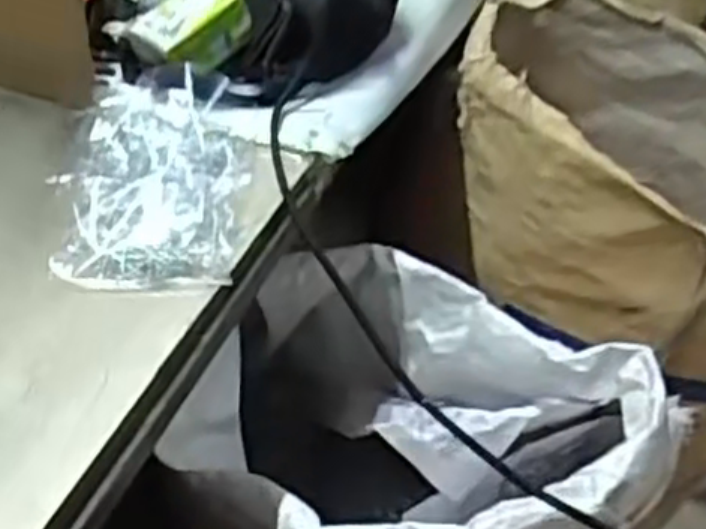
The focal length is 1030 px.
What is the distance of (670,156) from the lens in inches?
45.23

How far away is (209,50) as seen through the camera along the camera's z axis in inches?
29.95

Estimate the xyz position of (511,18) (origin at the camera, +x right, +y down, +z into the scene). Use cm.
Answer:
(15.9, -25.6, 114.9)

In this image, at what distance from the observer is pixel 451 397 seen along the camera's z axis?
0.768m

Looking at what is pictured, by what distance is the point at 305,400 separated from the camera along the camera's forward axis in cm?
104.6

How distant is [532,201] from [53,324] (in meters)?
0.512

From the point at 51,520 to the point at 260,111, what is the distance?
0.387 meters

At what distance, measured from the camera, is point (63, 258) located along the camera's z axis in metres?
0.547

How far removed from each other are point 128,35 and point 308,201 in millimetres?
212

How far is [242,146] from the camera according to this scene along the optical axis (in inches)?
26.91

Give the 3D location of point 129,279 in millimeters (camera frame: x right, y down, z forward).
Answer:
(-121, 8, 549)

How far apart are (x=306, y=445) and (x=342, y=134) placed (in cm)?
23.7

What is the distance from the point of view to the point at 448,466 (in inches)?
26.29

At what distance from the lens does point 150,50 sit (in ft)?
2.483

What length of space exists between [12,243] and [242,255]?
131 millimetres

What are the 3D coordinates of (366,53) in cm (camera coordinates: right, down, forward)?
(0.7, -16.5, 83.2)

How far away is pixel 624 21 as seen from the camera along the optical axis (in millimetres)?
1133

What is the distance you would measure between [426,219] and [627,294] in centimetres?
20.0
